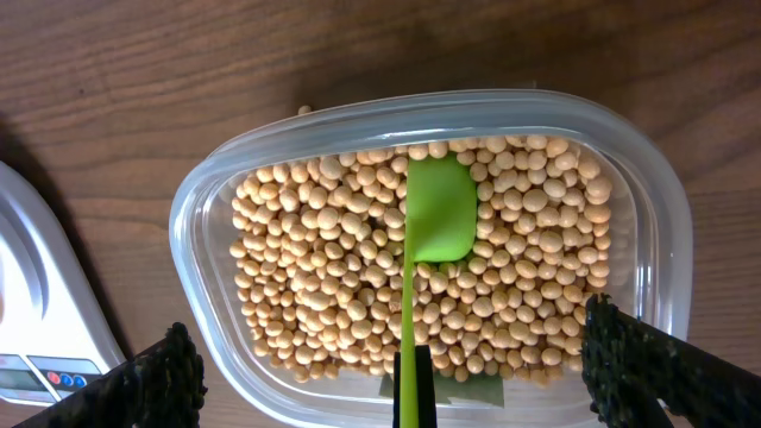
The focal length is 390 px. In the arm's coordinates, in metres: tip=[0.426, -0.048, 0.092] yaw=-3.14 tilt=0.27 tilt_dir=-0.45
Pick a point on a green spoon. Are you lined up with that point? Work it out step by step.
Green spoon: at (442, 201)
Spot straight below the gripper: (411, 266)
Gap right in the picture ≈ 0.010 m
Gap up in the picture ≈ 0.026 m
Picture right, in the arm's axes = (cos(yaw), sin(yaw)) = (cos(-3.14), sin(-3.14)) = (-1.000, -0.002)
Picture up, in the arm's axes = (-sin(yaw), cos(yaw)) = (0.002, -1.000)
Move = gap right × picture right + gap up × picture up = 0.010 × (-1.000, -0.002) + 0.026 × (0.002, -1.000) = (-0.010, -0.026) m
New position = tip + move = (0.426, -0.048) + (-0.010, -0.026) = (0.416, -0.074) m
Distance to move = √((-0.010)² + (-0.026)²) = 0.028 m
Lined up (within 0.02 m)? 0.028 ≥ 0.02, so no
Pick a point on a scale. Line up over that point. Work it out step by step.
Scale: at (60, 348)
Spot straight below the gripper: (411, 266)
Gap right in the picture ≈ -0.253 m
Gap up in the picture ≈ -0.114 m
Picture right, in the arm's axes = (cos(yaw), sin(yaw)) = (cos(-3.14), sin(-3.14)) = (-1.000, -0.002)
Picture up, in the arm's axes = (-sin(yaw), cos(yaw)) = (0.002, -1.000)
Move = gap right × picture right + gap up × picture up = -0.253 × (-1.000, -0.002) + (-0.114) × (0.002, -1.000) = (0.253, 0.115) m
New position = tip + move = (0.426, -0.048) + (0.253, 0.115) = (0.679, 0.067) m
Distance to move = √(0.253² + 0.115²) = 0.278 m
Lined up to begin with (within 0.02 m)? 0.278 ≥ 0.02, so no
